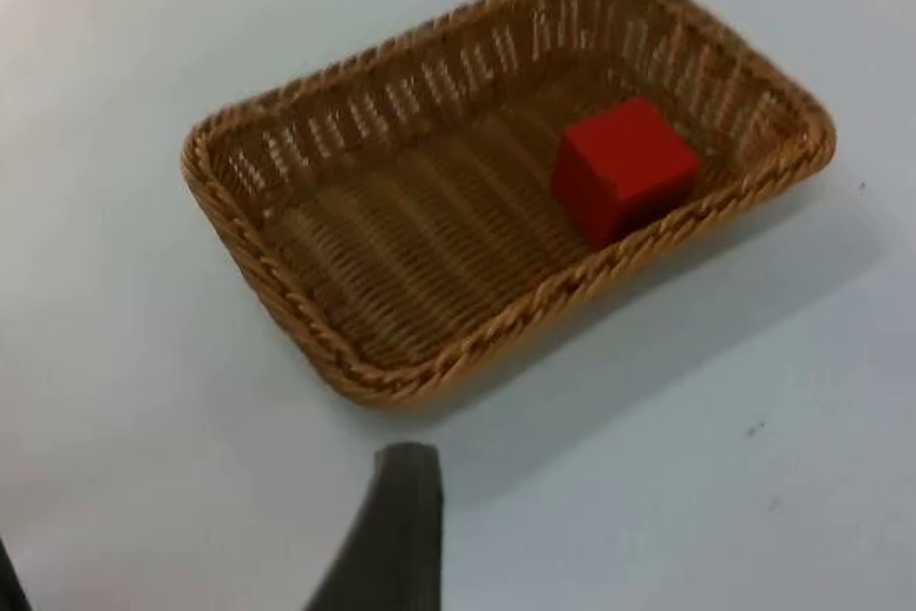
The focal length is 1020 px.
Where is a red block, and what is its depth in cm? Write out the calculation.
Pixel: (627, 168)
Endpoints: (560, 201), (678, 136)
Size in the image = √((678 − 560)² + (201 − 136)²) = 135 px
True size ≈ 6.8 cm
Depth = focal length × true size ÷ size in the image = 1020 × 6.8 ÷ 135 = 51.4 cm
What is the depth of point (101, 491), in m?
0.458
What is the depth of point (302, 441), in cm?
47.1
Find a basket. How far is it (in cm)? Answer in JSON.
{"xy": [374, 193], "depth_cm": 55.0}
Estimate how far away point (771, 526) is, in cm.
44.2
